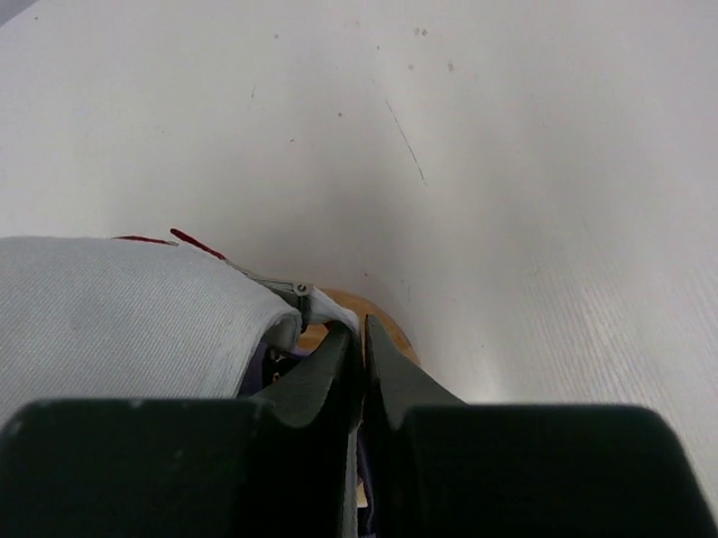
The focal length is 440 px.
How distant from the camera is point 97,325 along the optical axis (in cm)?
12.8

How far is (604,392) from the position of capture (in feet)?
0.891

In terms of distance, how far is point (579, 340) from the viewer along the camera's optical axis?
27.8 centimetres

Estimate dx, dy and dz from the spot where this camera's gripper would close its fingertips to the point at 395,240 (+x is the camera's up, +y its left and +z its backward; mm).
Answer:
(40, -24, -167)

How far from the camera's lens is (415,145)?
316 millimetres

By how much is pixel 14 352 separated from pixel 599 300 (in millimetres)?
291

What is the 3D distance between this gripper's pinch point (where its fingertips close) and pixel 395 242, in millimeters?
173

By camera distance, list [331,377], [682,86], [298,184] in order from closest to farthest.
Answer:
[331,377] < [682,86] < [298,184]

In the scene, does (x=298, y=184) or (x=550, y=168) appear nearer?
(x=550, y=168)

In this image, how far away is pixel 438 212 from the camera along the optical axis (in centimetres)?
30.9

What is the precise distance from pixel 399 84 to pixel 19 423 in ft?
1.079

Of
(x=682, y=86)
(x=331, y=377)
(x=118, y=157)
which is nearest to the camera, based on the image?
(x=331, y=377)

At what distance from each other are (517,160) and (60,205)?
412 millimetres

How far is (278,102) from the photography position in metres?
0.351

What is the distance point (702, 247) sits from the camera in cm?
26.0

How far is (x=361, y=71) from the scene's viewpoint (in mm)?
331

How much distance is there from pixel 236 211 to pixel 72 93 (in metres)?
0.223

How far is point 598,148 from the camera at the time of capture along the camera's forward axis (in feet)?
0.919

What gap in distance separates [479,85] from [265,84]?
0.170m

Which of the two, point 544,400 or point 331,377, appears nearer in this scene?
point 331,377

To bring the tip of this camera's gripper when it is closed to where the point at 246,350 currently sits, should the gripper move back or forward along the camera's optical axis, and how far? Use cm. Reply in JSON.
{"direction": "back", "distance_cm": 2.0}

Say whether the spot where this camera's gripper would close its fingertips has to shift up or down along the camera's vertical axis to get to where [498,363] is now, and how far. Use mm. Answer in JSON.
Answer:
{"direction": "down", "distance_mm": 44}

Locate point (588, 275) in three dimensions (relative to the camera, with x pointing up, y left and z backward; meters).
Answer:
(-0.002, -0.143, -0.278)

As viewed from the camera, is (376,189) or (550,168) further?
(376,189)

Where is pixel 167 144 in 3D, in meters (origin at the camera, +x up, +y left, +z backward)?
(0.112, 0.172, -0.381)

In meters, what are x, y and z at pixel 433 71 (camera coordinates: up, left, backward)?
(0.145, -0.050, -0.315)
